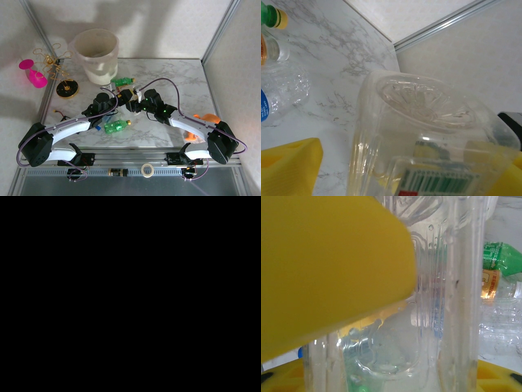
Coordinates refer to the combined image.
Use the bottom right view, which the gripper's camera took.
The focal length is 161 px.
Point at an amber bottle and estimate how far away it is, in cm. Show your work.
Position in the image: (490, 283)
Edges: (501, 297), (502, 274)
Size in the image = sqrt((502 - 501)^2 + (297 - 274)^2) = 23 px
Real size: about 3.6 cm
Distance from the camera = focal length * real size / size in the image = 161 * 3.6 / 23 = 25.2 cm
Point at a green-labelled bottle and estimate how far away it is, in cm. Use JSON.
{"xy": [501, 257], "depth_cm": 25.5}
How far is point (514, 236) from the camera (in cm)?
34.0
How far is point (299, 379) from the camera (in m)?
0.06
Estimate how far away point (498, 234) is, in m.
0.36
